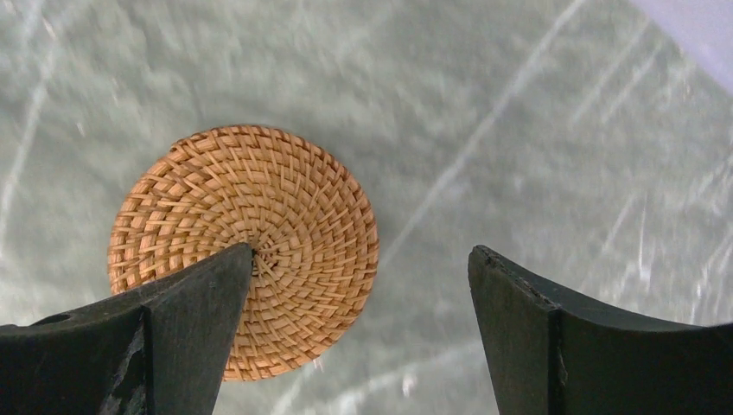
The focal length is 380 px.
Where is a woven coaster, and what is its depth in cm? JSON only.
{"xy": [245, 185], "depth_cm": 14.7}
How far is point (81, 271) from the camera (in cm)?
14.0
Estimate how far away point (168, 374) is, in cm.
9.0
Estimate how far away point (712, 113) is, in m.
0.255
